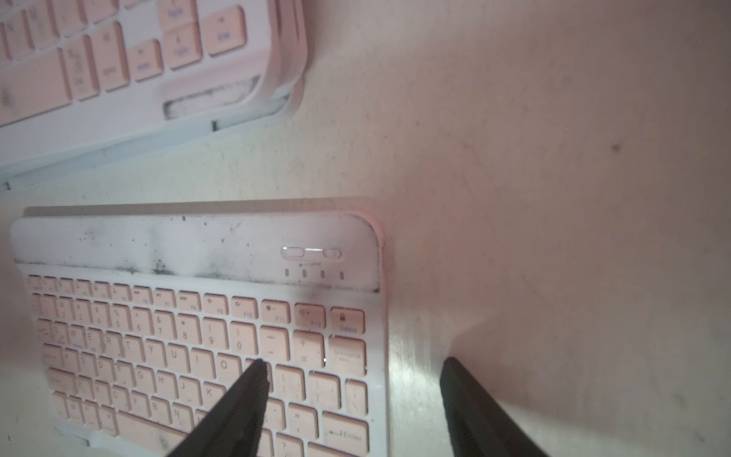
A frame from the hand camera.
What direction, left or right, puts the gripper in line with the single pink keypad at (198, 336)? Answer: Left.
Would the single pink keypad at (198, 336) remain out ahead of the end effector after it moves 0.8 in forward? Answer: Yes.
